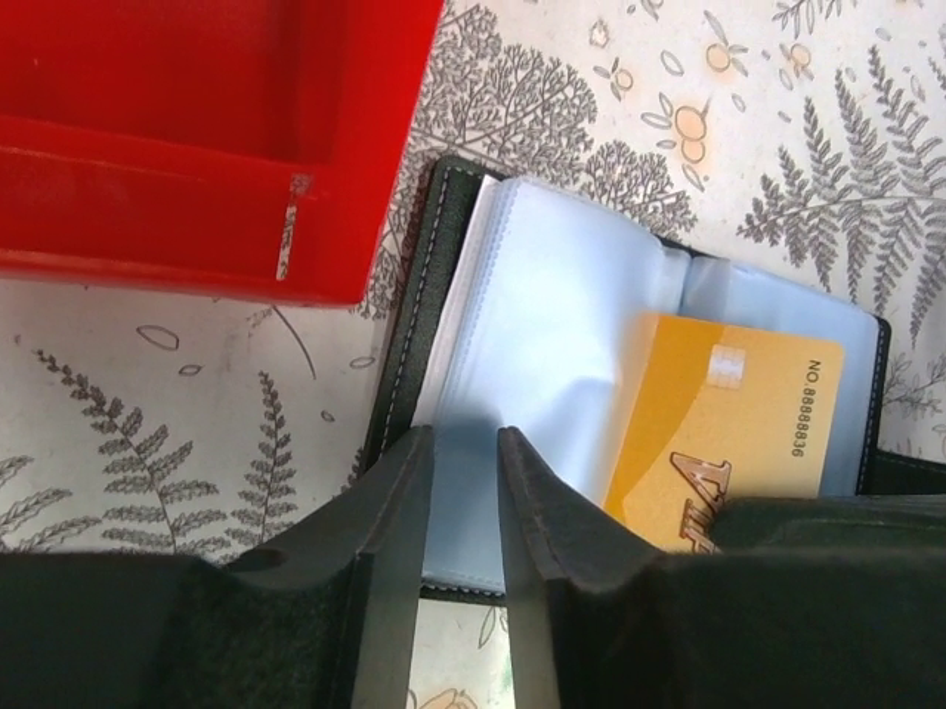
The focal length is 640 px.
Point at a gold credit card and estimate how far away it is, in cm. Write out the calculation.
Pixel: (730, 421)
Edge pixels: (615, 422), (822, 458)
Size in the image = sqrt((822 - 615)**2 + (458 - 422)**2) = 210 px
Real size ~ 5.3 cm
Depth = focal length * real size / size in the image = 640 * 5.3 / 210 = 16.2 cm
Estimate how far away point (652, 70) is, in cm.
17.9
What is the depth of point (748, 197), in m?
0.19
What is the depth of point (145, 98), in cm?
13.2
